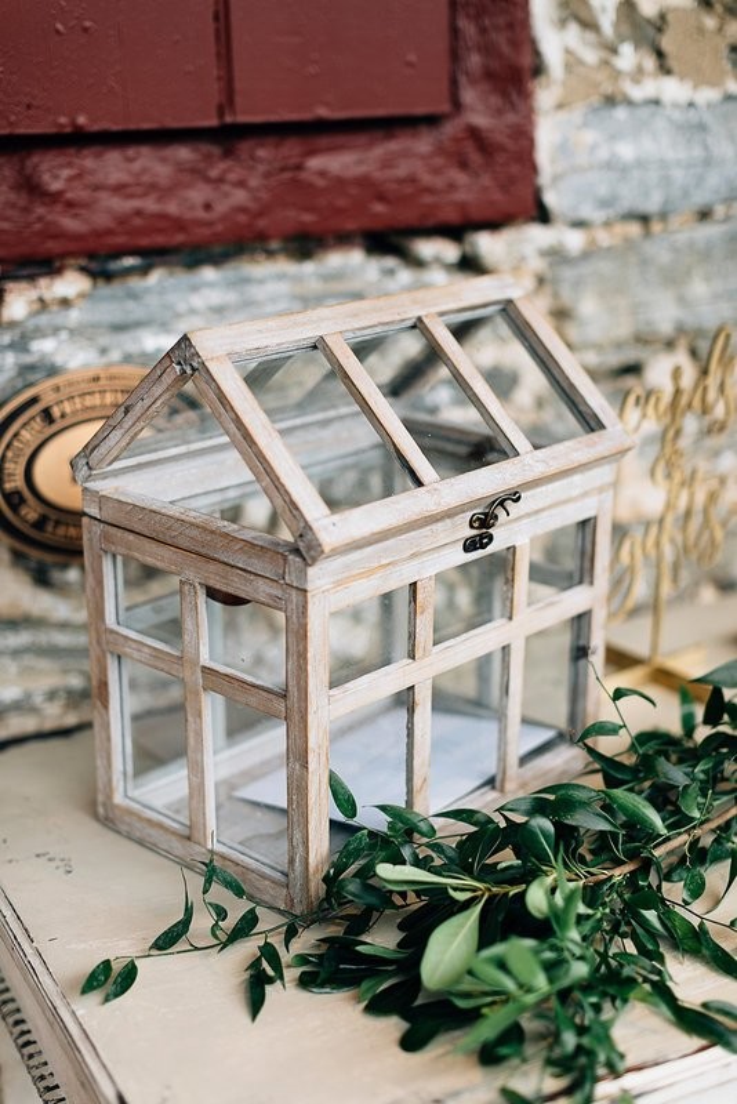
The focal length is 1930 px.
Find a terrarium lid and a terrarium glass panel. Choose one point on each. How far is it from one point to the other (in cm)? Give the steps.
Terrarium lid: at (376, 410), depth ≈ 100.7 cm
Terrarium glass panel: at (250, 781), depth ≈ 113.8 cm
Offset across the image ≈ 22.1 cm
Depth offset = 113.8 - 100.7 = 13.1 cm
Distance = √(offset across the image² + depth offset²) = √(22.1² + 13.1²) = 25.7 cm
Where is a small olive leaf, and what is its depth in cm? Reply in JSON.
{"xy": [421, 878], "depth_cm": 95.8}
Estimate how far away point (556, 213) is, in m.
1.362
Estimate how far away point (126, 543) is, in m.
1.036
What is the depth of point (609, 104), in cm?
136.1
